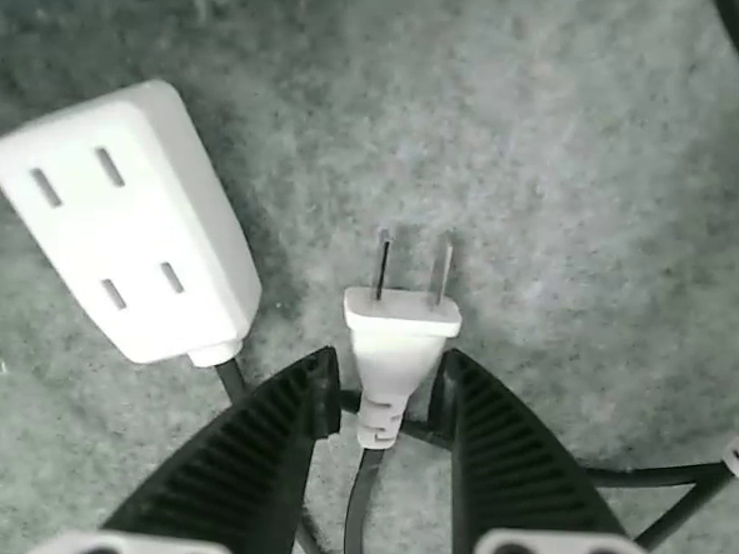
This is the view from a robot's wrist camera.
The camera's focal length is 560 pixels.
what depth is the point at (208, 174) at 109 millimeters
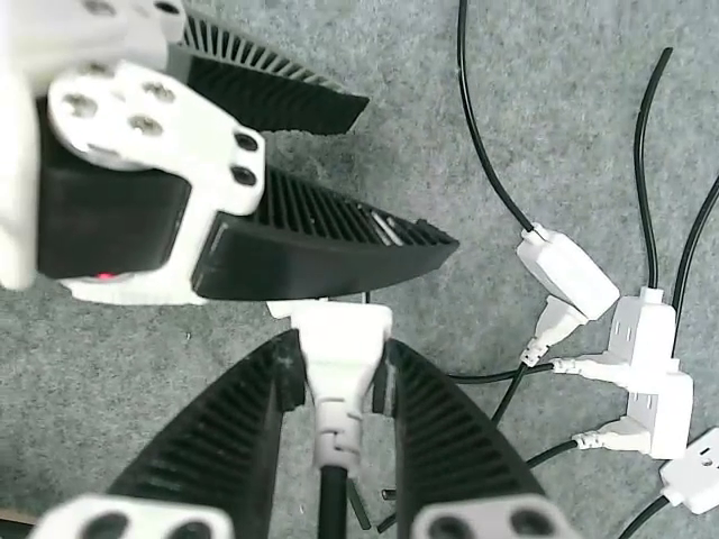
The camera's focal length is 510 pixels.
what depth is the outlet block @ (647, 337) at 270 millimeters
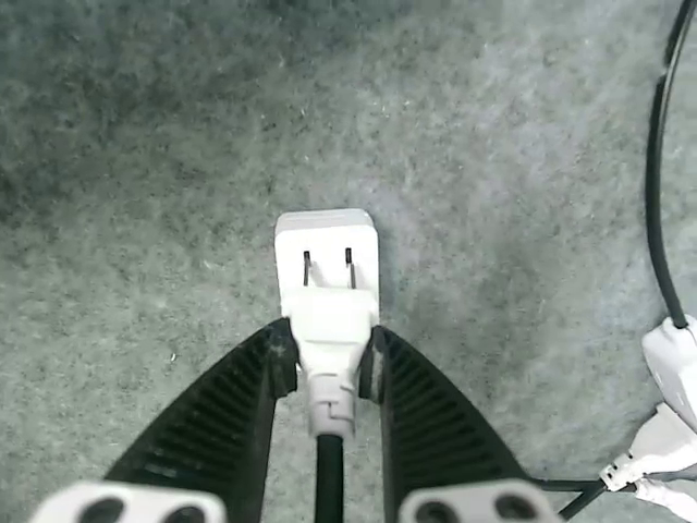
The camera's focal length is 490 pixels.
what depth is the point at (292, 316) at 130 millimeters
